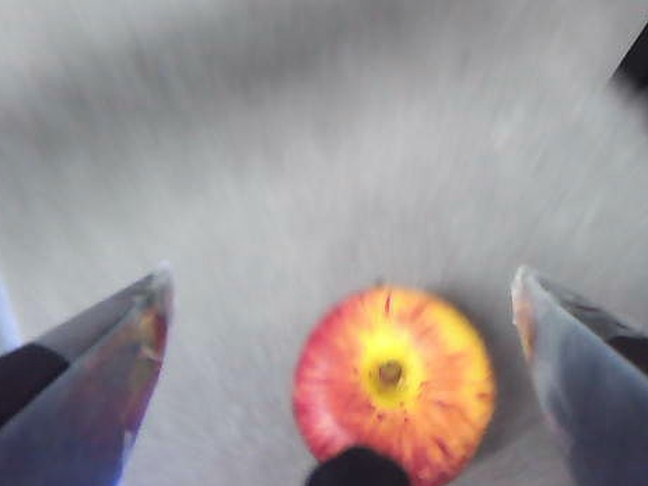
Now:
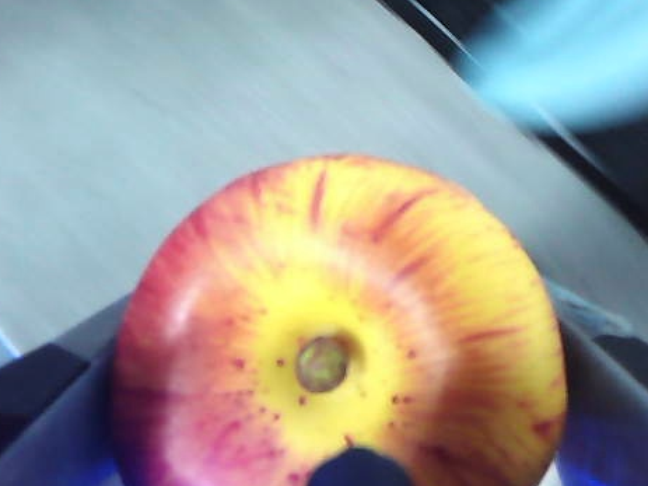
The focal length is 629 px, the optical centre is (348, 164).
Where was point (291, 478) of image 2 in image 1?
moved
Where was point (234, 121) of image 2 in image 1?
hidden
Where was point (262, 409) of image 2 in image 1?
moved
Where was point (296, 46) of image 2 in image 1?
[586, 252]
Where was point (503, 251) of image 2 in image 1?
moved
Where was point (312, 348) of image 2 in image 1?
moved
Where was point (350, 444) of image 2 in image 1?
moved
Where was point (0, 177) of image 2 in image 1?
hidden
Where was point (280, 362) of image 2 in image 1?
moved
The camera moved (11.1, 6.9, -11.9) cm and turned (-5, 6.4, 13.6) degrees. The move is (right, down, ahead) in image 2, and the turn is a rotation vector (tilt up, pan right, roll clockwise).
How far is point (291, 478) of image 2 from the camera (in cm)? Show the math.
In image 1: it moved, so can't triangulate
Depth ≈ 7.8 cm
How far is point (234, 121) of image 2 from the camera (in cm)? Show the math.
In image 1: hidden, so can't triangulate
Depth ≈ 39.7 cm
